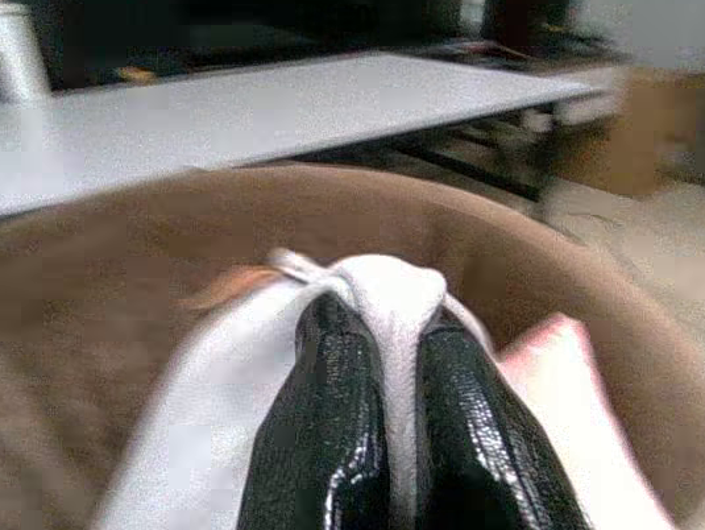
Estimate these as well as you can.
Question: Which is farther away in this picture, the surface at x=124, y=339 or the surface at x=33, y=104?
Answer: the surface at x=33, y=104

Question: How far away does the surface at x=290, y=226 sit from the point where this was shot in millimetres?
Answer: 569 mm

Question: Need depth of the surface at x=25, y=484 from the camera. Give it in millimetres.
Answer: 417 mm

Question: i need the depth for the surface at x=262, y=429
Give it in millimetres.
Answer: 68 mm

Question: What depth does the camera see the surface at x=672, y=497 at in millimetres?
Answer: 494 mm

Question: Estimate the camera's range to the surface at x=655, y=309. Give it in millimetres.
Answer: 547 mm

